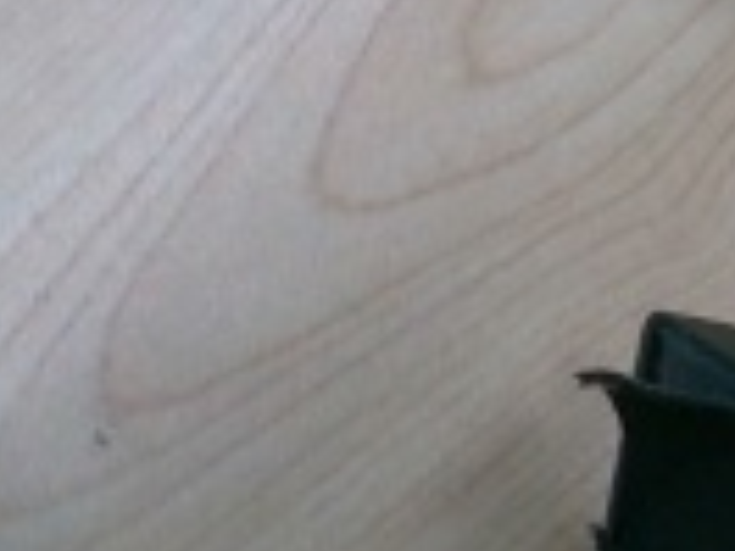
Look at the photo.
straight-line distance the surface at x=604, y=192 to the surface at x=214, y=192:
37 millimetres.
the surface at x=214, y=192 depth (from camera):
121 millimetres.
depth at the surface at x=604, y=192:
126 millimetres.
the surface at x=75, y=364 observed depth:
110 millimetres.
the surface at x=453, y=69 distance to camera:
131 millimetres.
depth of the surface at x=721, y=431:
88 millimetres.
